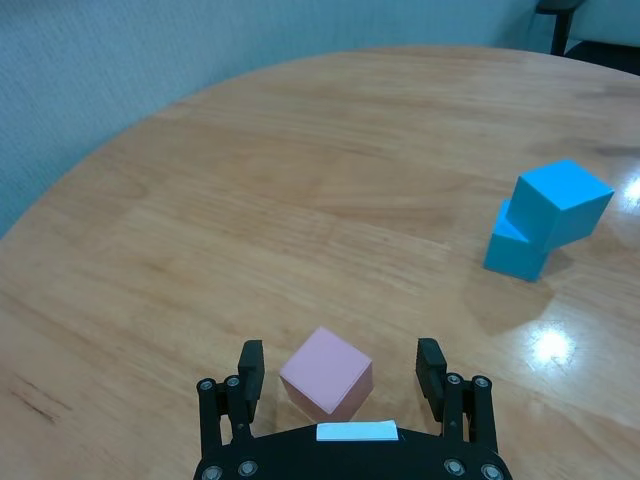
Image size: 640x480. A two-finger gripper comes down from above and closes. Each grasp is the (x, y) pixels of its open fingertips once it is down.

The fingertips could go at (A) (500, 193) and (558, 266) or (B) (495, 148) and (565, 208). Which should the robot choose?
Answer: A

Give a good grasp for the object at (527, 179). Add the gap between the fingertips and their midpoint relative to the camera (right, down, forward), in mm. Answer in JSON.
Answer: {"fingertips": [[477, 210], [613, 247]], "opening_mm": 68, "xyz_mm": [122, -9, 211]}

